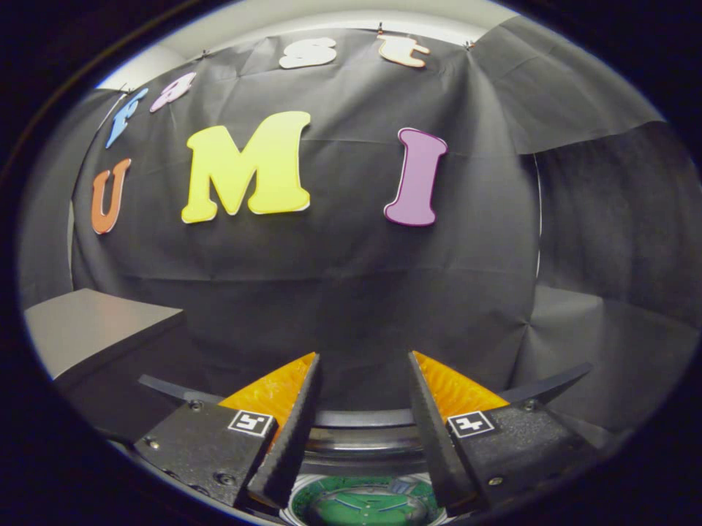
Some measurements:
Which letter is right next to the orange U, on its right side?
The large M is right next to the orange U, on its right.
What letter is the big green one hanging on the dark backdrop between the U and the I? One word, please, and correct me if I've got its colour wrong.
Yellow
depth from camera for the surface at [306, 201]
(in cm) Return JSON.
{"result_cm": 45.1}
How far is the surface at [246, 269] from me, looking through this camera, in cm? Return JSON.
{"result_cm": 47.4}
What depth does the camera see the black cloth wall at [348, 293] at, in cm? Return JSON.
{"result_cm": 48.8}
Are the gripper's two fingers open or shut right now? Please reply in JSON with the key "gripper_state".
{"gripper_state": "open"}
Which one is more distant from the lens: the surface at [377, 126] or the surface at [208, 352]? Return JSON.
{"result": "surface at [208, 352]"}
